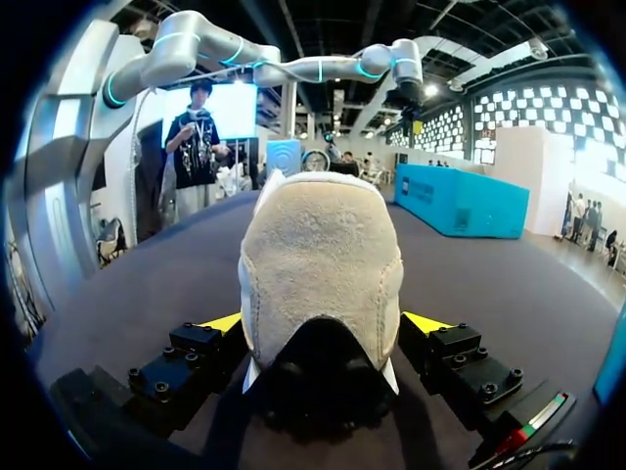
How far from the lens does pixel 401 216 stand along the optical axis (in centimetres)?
50.8

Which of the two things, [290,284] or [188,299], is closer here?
[290,284]

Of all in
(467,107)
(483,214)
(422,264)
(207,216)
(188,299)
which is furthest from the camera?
(467,107)

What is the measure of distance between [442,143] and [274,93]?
18.308 feet

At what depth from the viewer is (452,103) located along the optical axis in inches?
188.18

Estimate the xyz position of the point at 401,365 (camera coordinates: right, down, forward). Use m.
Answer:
(0.054, 0.089, 0.121)

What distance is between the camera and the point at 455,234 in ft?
1.23

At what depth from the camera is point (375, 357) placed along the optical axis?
0.06 metres

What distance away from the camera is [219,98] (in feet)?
5.07

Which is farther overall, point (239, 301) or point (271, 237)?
point (239, 301)

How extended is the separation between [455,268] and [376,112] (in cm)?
781.4

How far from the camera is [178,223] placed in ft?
1.38

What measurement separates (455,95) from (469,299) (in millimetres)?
7112

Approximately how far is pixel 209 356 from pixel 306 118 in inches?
312.44

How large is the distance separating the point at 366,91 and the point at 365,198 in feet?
24.53

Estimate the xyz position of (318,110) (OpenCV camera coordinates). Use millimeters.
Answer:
(-295, -4694, 6352)

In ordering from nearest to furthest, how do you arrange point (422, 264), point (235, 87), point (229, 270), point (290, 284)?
point (290, 284), point (229, 270), point (422, 264), point (235, 87)

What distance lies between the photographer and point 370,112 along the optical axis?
638.8cm

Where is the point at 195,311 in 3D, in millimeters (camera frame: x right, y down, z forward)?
(-126, 68, 160)

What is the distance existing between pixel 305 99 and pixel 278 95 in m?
1.41

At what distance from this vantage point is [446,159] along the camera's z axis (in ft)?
18.33

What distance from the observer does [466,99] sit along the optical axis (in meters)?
4.23
